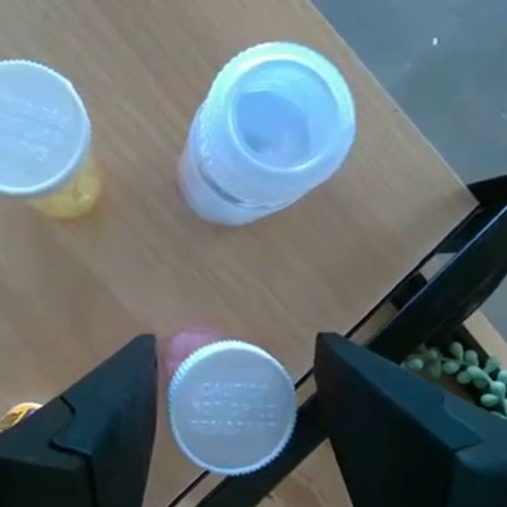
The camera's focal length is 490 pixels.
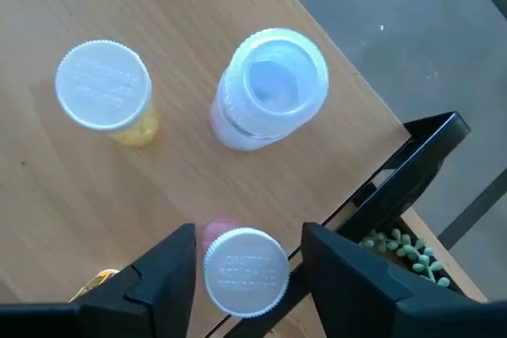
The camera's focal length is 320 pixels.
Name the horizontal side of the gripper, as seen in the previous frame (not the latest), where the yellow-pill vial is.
Left
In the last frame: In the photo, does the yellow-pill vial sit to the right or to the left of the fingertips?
Left
